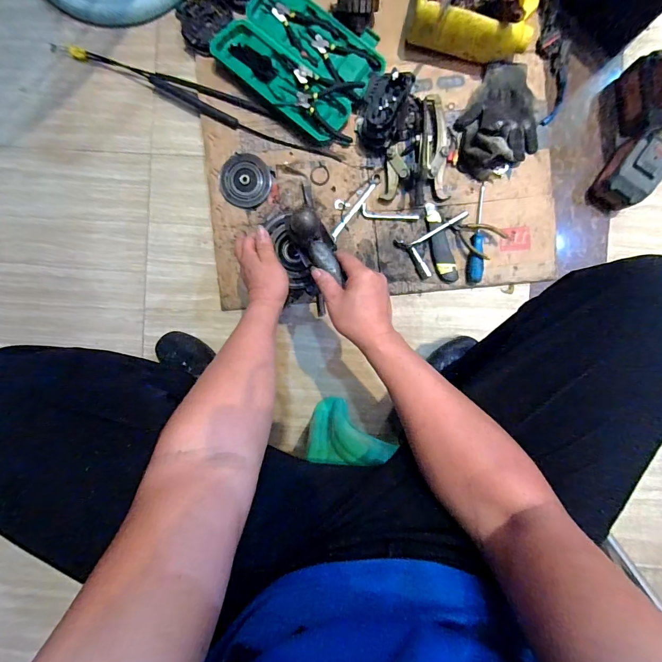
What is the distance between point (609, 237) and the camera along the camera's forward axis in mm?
712

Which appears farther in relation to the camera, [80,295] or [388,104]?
[80,295]

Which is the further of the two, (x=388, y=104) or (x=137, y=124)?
(x=137, y=124)

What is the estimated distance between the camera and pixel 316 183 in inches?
28.01

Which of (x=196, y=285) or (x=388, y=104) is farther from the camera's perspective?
(x=196, y=285)

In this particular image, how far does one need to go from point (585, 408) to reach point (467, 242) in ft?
1.429

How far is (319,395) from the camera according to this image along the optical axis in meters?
0.738

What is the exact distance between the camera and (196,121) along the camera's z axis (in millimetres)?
716

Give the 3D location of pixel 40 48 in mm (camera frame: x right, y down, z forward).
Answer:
(-637, -618, 758)

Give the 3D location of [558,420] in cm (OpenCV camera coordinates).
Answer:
(22.7, 8.9, 34.5)

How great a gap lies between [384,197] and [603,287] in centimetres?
45.6

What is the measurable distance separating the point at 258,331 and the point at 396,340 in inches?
6.65

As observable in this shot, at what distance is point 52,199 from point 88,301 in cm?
23.9

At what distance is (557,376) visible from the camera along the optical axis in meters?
0.351

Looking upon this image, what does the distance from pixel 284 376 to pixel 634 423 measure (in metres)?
0.559

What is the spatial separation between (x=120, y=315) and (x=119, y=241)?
0.160m

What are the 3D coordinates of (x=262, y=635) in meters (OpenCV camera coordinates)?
(-0.053, 0.233, 0.265)

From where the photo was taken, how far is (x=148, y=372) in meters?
0.388

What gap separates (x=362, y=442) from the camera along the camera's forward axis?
1.762 feet

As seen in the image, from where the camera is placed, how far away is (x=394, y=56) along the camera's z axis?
2.258 ft

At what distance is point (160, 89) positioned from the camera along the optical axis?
2.373 feet
